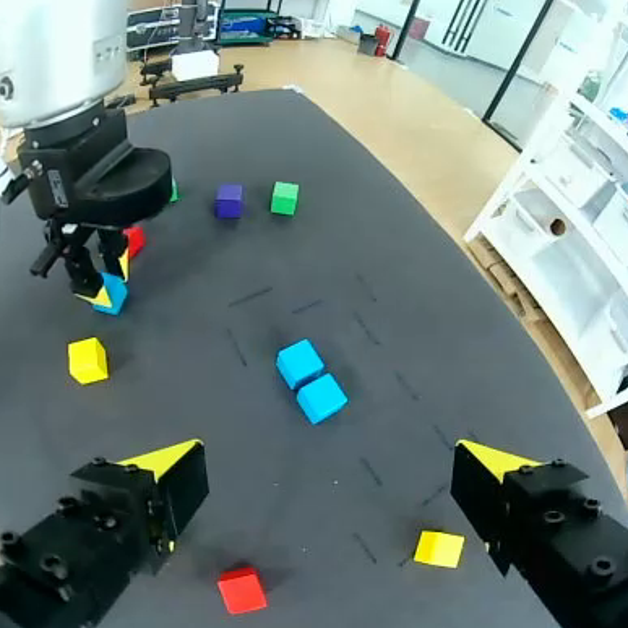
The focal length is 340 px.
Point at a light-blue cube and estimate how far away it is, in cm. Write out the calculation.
Position in the image: (322, 398)
Edges: (304, 410), (339, 386)
Span in the image = √((339 − 304)² + (410 − 386)²) = 42 px
Real span ≈ 3.6 cm
Depth = focal length × real span ÷ span in the image = 340 × 3.6 ÷ 42 = 29.1 cm
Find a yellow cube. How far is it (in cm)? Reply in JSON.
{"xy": [440, 549], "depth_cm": 24.0}
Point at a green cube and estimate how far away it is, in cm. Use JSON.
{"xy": [286, 192], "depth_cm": 40.4}
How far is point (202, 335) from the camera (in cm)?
31.6
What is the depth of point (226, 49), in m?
2.559
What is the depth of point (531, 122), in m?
2.541
